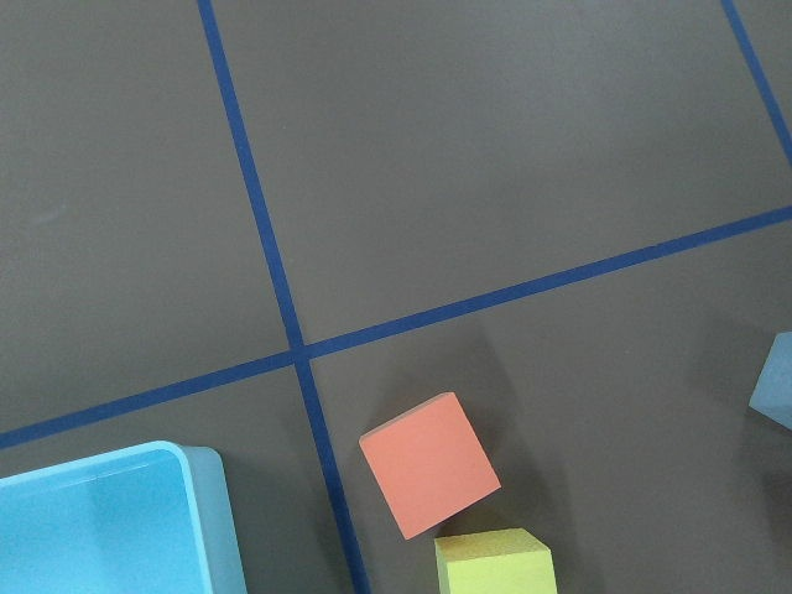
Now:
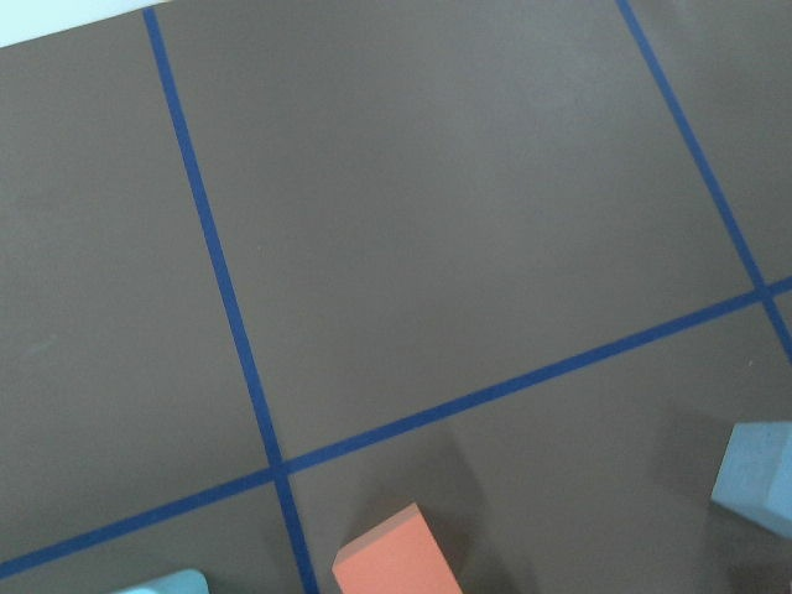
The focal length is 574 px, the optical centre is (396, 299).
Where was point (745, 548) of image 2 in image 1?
[780, 458]
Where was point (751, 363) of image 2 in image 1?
out of view
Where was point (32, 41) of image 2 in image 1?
out of view
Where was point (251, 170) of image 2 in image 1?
[280, 43]
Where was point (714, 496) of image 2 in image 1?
[752, 403]
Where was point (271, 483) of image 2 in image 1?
[292, 366]
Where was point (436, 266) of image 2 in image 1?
[473, 155]
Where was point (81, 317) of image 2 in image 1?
[94, 186]
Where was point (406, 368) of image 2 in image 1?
[437, 257]
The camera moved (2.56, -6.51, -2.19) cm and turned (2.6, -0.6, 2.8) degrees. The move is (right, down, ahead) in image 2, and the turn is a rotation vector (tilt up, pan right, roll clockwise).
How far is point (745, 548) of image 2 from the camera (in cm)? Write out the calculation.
In image 1: (780, 458)
Lens distortion: small
Corrected for the turn = (780, 458) rotated by (-2.6, 0.6, -2.8) degrees = (802, 468)
Shift in y = 468 - 548 = -80 px
Pixels from centre = 468 - 299 = 169 px
Depth = (focal length * move down - pixels from centre * move ahead) / shift = (574 * (-6.51) - 169 * (-2.19)) / (-80) = (-3736.74 - (-370.11)) / (-80) = -3366.63 / (-80) = 42.1 cm
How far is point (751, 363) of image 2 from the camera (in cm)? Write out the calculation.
In image 1: out of view, so can't triangulate
Estimated depth ≈ 44.5 cm
